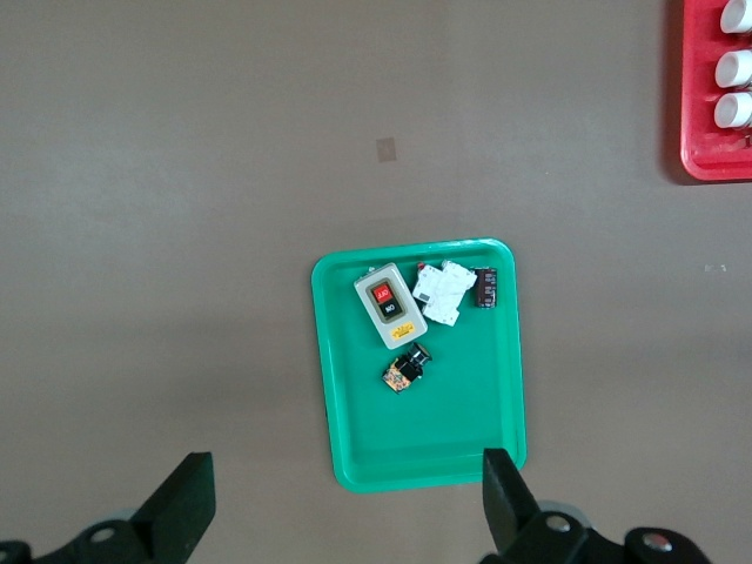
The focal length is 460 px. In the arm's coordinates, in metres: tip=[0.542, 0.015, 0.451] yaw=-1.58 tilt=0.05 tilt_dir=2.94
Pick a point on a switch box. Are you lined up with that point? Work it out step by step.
Switch box: pixel (385, 309)
Spot straight below the gripper: (374, 293)
Gap right in the image ≈ 0.014 m
Gap up in the image ≈ -0.021 m
Image right, in the arm's axes = (cos(yaw), sin(yaw)) = (cos(-1.58), sin(-1.58)) = (-0.009, -1.000)
Image up, in the arm's axes = (-sin(yaw), cos(yaw)) = (1.000, -0.009)
Move = gap right × image right + gap up × image up = 0.014 × (-0.009, -1.000) + (-0.021) × (1.000, -0.009) = (-0.021, -0.014) m
Goal = tip + move = (0.542, 0.015) + (-0.021, -0.014) = (0.521, 0.001) m
Distance to move = √((-0.021)² + (-0.014)²) = 0.025 m
Lined up (within 0.02 m)? 0.025 ≥ 0.02, so no
